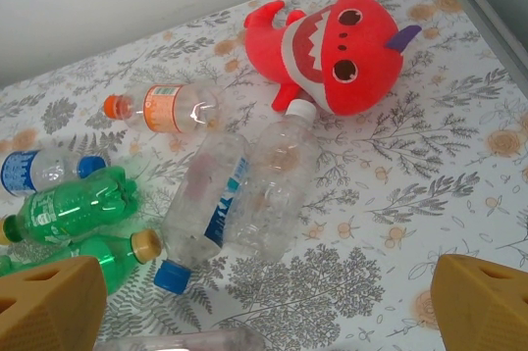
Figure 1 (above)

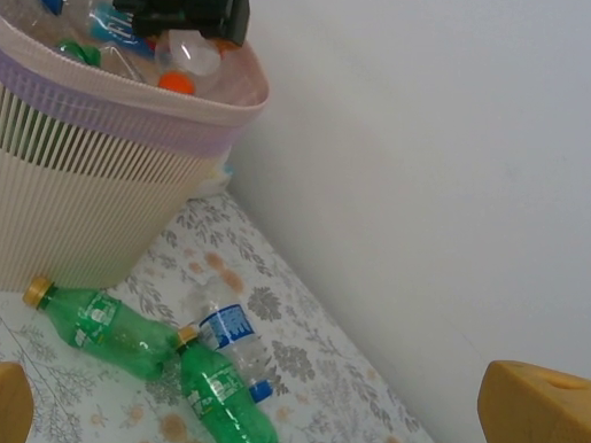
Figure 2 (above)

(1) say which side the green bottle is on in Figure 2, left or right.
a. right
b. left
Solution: b.
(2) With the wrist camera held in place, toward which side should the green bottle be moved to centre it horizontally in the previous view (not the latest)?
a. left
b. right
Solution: b.
